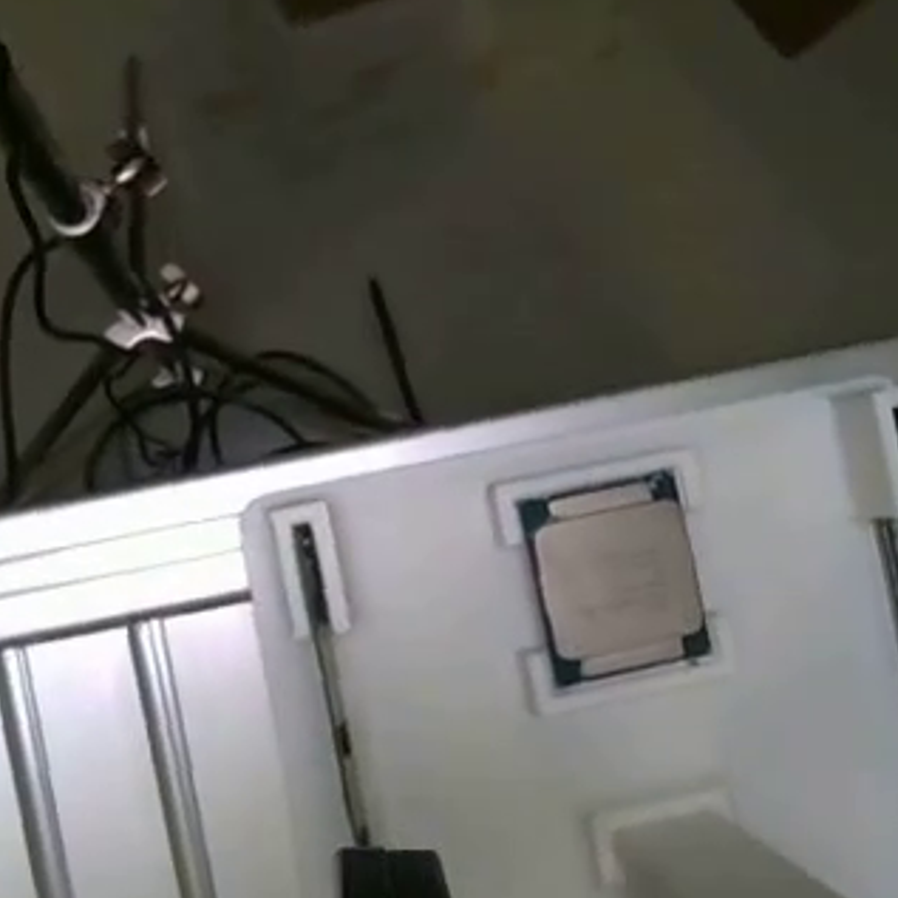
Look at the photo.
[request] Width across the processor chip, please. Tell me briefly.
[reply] Roughly 0.044 m.
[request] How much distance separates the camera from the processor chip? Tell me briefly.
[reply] 0.303 m or so.
